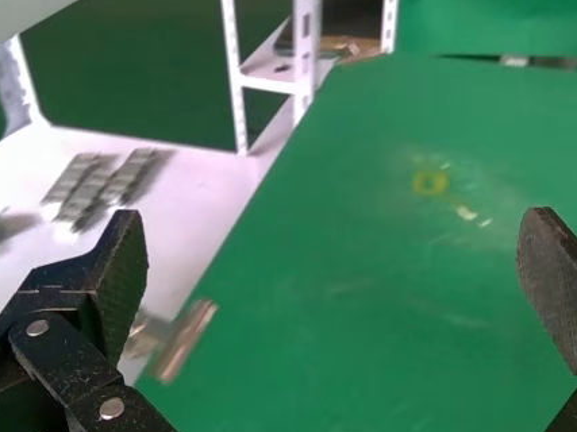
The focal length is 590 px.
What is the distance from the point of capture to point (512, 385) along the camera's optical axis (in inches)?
15.50

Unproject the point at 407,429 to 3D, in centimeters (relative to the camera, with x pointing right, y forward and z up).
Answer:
(7.4, 37.1, -13.3)

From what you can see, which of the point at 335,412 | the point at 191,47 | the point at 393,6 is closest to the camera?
the point at 335,412

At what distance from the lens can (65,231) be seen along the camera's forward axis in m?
0.637

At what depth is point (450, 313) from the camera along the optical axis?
44.3cm

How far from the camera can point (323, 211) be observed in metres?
0.532

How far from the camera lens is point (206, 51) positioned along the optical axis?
97.51 inches

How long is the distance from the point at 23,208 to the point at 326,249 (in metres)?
0.377

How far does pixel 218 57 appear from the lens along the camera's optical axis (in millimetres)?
2427

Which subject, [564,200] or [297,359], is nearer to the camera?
[297,359]

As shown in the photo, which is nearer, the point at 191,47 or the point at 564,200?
the point at 564,200

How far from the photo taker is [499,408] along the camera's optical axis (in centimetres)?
38.1

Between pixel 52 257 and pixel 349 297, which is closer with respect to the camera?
pixel 349 297

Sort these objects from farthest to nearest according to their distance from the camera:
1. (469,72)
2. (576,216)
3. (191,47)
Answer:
(191,47), (469,72), (576,216)

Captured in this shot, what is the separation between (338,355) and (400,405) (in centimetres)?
5.4

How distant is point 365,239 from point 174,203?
273 mm

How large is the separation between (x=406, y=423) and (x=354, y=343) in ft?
0.221

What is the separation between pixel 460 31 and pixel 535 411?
38.96 inches

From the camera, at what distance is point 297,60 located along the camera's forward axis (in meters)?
0.681

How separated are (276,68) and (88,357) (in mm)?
1556

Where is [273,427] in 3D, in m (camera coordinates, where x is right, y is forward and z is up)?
(-0.009, 0.372, -0.132)

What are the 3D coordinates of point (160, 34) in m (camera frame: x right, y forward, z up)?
(-0.580, 2.617, 0.822)

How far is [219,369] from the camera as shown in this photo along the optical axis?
16.02 inches
